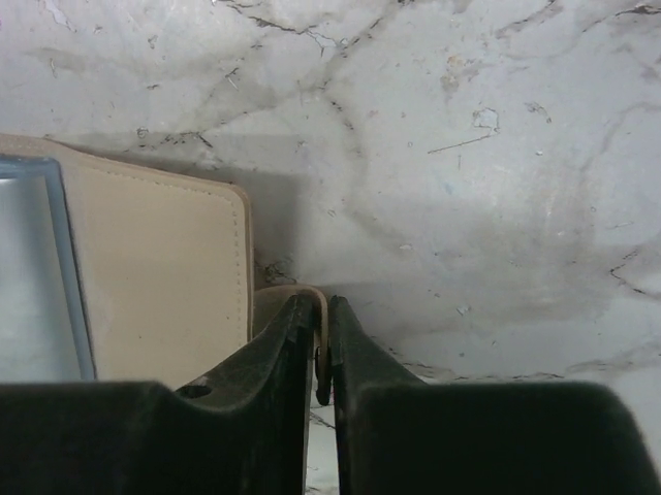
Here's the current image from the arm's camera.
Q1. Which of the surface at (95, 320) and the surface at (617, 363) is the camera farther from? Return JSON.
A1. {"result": "surface at (95, 320)"}

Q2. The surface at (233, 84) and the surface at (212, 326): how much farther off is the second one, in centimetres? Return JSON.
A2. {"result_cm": 2.5}

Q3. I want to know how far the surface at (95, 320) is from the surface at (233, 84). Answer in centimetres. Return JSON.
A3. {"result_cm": 10.2}

